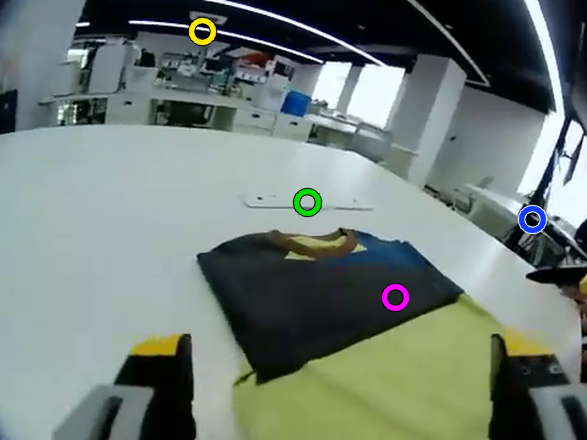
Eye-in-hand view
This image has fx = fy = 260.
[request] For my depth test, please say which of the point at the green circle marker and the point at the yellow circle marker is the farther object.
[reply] It's the point at the yellow circle marker.
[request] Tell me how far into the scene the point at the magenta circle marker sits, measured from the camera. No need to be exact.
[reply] Approximately 283mm.
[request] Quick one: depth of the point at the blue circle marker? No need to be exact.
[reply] The depth is 642mm.
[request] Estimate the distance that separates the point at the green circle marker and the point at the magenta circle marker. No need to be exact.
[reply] It comes to 269mm.
